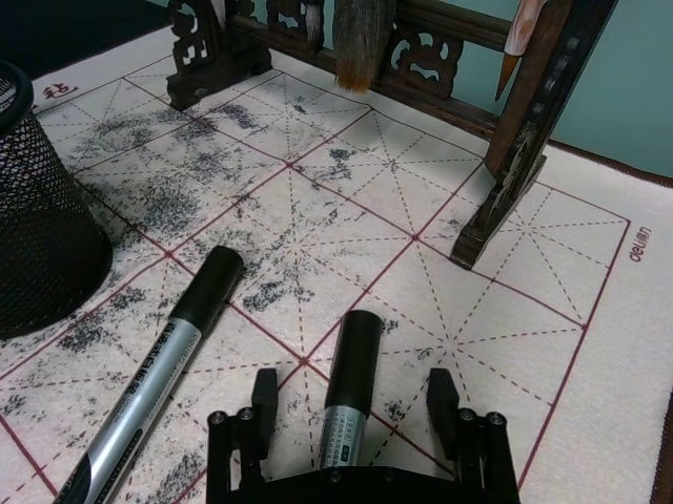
### How far away does the point at (342, 215) sit from the point where this was shot (mm)?
About 255 mm

### For my depth test, please say which of the point at (192, 395) and the point at (641, 294) is the farther object.
The point at (641, 294)

### Kindly provide the distance between the point at (192, 395) and the point at (470, 196). Use mm.
About 202 mm

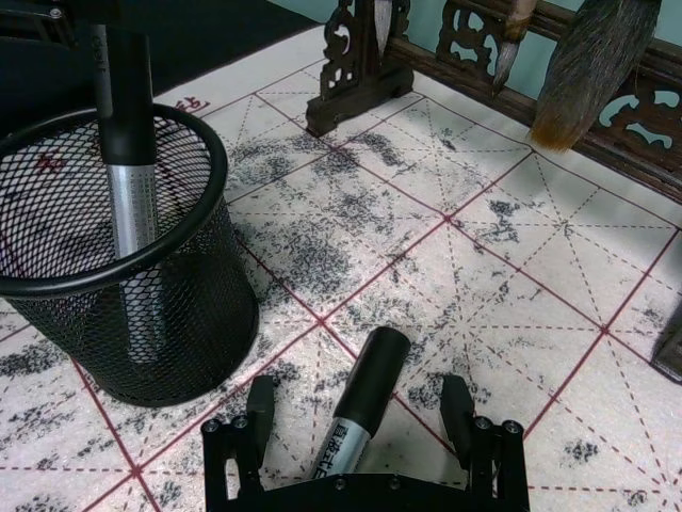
### How far away does the point at (609, 290) sit from the point where this was shot (mm)?
About 221 mm

### For my depth test, please say which of the point at (338, 113) and the point at (258, 227) is the farther object.
The point at (338, 113)

### Kindly provide the distance between the point at (338, 113) and the point at (658, 124). Use mm.
About 192 mm

